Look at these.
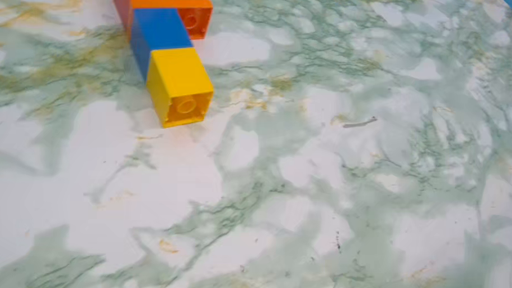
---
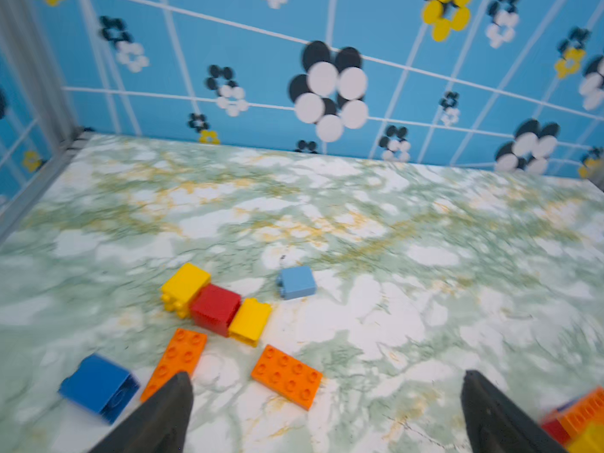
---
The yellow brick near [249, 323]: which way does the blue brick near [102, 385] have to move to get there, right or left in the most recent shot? right
